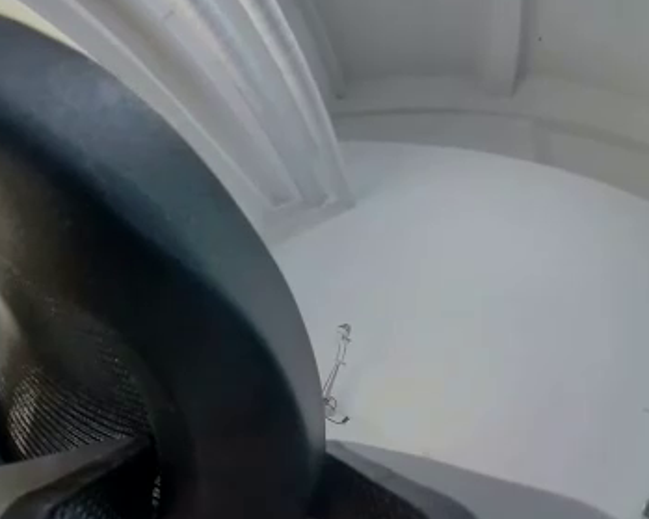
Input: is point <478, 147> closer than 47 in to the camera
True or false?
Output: false
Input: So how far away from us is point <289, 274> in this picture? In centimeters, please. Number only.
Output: 171.1
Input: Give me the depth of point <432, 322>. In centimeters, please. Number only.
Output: 138.8
